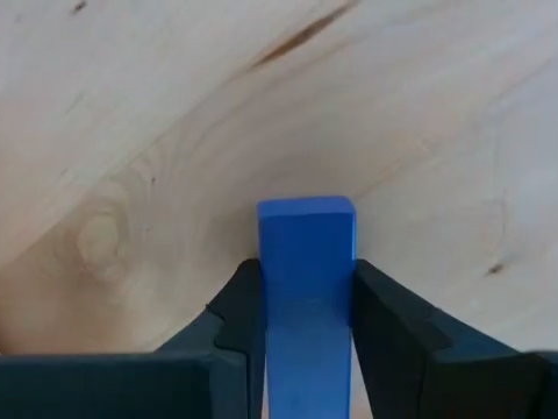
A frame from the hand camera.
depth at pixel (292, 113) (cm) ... 10.5
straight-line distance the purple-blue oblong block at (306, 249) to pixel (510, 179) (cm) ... 7.2
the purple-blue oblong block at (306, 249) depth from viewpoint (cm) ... 9.2
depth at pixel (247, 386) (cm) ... 6.5
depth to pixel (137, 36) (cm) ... 9.5
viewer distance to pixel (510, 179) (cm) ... 11.7
